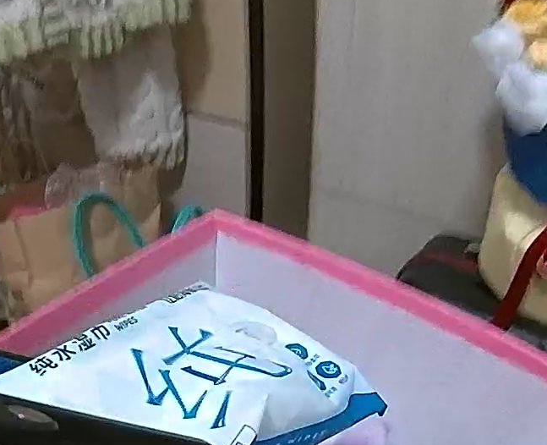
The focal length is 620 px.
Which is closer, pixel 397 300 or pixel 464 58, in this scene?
pixel 397 300

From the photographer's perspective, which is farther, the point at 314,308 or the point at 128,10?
the point at 128,10

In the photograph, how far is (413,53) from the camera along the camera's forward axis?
0.84 metres

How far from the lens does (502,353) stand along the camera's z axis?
0.25 m

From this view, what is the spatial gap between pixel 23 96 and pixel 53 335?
1201mm

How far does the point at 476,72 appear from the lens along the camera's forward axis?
0.81 metres

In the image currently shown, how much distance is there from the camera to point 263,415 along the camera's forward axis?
14.3 centimetres

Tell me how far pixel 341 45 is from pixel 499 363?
69.8 cm

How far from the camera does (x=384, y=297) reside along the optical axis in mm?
283

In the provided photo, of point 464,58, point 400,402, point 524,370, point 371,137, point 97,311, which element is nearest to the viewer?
point 524,370

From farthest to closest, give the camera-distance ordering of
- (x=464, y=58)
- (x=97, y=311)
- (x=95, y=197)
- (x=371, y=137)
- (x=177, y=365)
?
(x=95, y=197) > (x=371, y=137) > (x=464, y=58) > (x=97, y=311) > (x=177, y=365)

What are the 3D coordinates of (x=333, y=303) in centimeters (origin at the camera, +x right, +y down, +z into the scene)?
(2.9, 3.8, 30.2)

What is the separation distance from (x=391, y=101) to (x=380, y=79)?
0.03m

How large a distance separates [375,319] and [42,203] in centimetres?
94.9

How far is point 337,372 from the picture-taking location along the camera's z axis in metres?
0.17

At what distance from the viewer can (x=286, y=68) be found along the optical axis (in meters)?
1.15

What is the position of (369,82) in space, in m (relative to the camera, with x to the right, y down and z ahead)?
(0.142, -0.201, 0.887)

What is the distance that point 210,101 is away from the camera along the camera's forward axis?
1.16 meters

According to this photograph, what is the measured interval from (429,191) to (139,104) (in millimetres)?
539

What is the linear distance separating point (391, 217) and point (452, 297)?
0.25 m

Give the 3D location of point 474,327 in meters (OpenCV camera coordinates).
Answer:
(0.088, 0.041, 0.259)

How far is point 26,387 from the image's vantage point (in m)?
0.12

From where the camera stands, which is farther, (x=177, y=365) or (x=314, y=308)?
(x=314, y=308)
